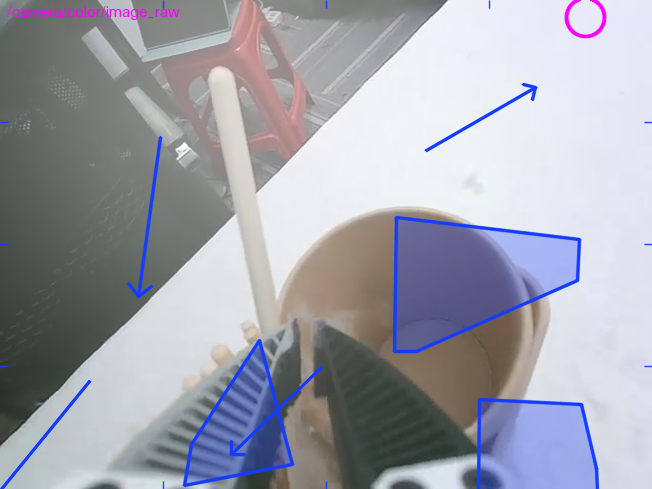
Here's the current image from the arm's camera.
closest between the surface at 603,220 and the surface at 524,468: the surface at 524,468
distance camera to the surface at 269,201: 14.9 in
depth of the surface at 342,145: 15.1 in
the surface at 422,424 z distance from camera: 3.8 in
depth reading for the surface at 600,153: 12.8 in
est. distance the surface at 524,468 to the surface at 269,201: 9.9 in
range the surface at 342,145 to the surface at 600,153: 7.4 in
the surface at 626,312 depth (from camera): 10.8 in
